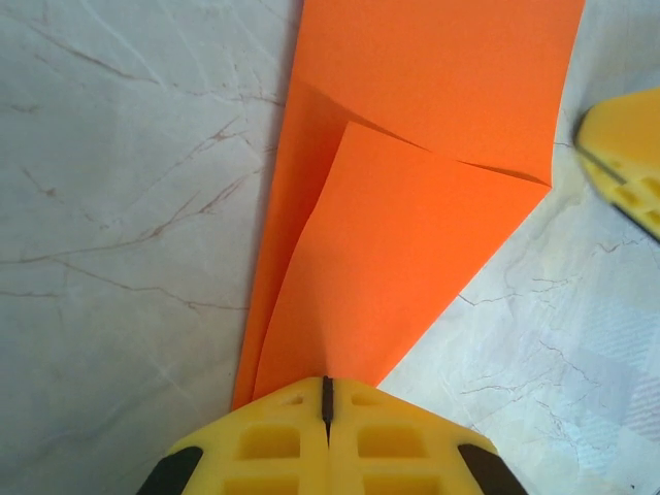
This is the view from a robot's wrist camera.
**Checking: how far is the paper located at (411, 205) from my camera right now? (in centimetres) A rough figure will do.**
roughly 10 centimetres

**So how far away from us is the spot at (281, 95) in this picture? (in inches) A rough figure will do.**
roughly 3 inches

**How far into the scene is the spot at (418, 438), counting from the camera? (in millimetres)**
roughly 67 millimetres

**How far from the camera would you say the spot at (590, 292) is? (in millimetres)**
roughly 184 millimetres

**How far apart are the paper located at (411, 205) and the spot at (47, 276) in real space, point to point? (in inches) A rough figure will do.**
roughly 3 inches

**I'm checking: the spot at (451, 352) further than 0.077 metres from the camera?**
yes

